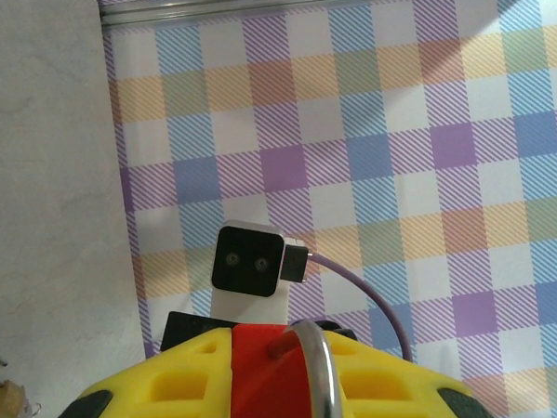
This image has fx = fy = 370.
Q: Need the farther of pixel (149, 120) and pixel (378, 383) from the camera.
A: Probably pixel (149, 120).
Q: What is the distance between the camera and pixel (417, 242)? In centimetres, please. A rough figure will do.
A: Pixel (417, 242) sits about 75 cm away.
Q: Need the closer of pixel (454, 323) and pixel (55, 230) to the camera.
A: Pixel (55, 230), by the look of it.
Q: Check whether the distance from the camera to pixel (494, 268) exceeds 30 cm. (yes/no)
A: yes
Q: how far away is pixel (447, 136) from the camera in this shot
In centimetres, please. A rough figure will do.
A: Somewhere near 76 cm.
